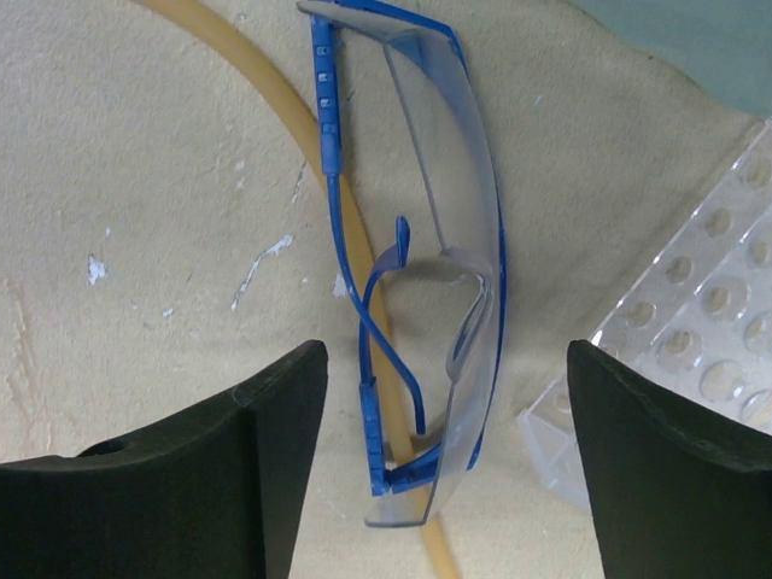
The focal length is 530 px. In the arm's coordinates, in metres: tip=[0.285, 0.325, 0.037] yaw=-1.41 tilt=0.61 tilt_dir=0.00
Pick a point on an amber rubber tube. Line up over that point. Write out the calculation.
Amber rubber tube: pixel (257, 74)
Where the gripper would land: (439, 323)
Offset right in the image ≈ -0.049 m
Offset up in the image ≈ 0.076 m
Image right, in the arm's axes = (cos(yaw), sin(yaw)) = (cos(-1.41), sin(-1.41)) = (0.160, -0.987)
Image up, in the arm's axes = (-sin(yaw), cos(yaw)) = (0.987, 0.160)
Move = offset right × image right + offset up × image up = -0.049 × (0.160, -0.987) + 0.076 × (0.987, 0.160) = (0.067, 0.061) m
New position = tip + move = (0.285, 0.325) + (0.067, 0.061) = (0.352, 0.386) m
Distance to move = √(0.067² + 0.061²) = 0.091 m
Lined up before moving (within 0.02 m)? 0.091 ≥ 0.02, so no
